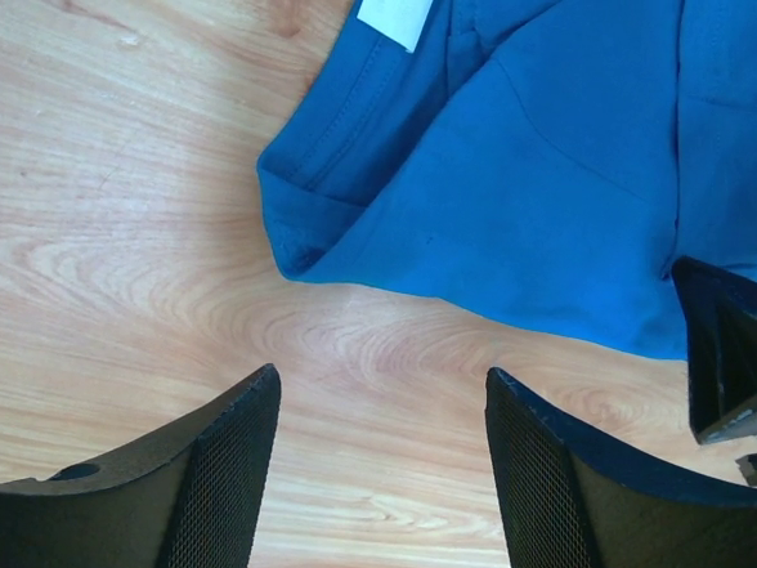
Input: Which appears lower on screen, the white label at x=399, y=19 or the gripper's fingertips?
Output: the gripper's fingertips
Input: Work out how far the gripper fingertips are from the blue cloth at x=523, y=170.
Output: about 0.102 meters
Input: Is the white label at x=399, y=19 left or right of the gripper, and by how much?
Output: 0.006 meters to the right
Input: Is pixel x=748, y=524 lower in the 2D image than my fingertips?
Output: yes
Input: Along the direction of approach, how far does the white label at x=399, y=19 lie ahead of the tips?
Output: about 0.105 meters
